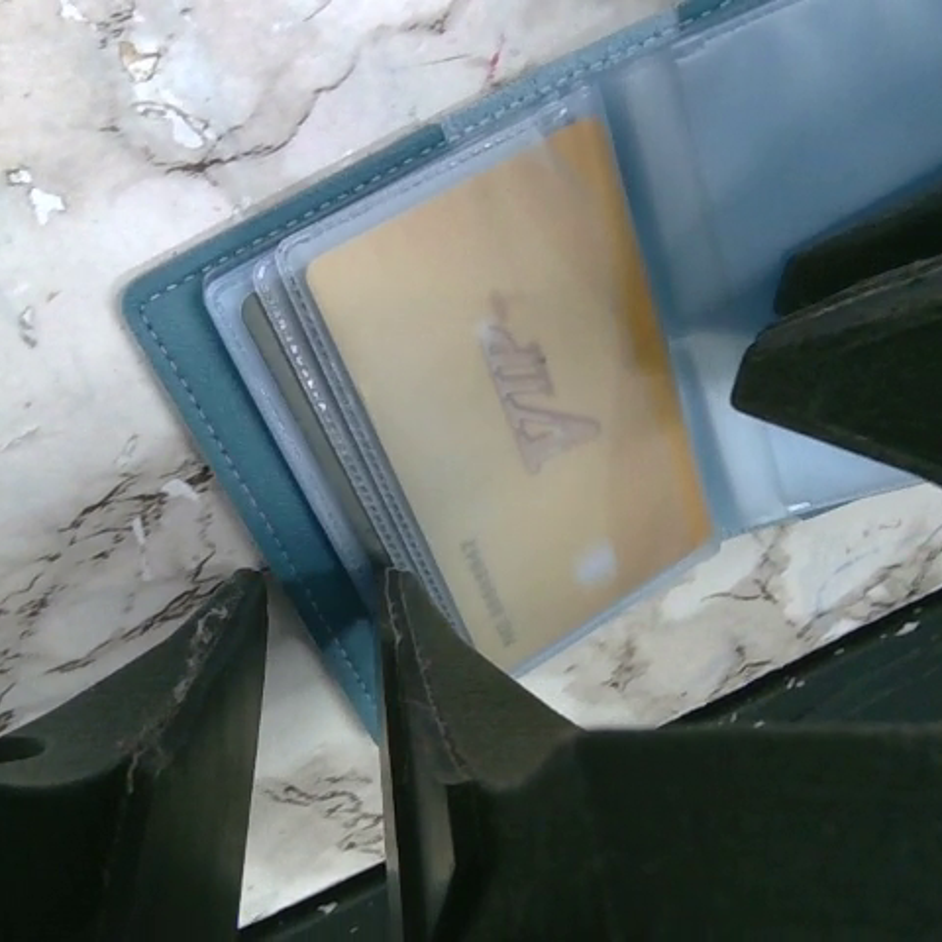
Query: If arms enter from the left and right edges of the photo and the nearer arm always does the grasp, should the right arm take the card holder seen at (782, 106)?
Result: yes
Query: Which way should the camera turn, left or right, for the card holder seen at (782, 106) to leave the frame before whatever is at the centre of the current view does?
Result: left
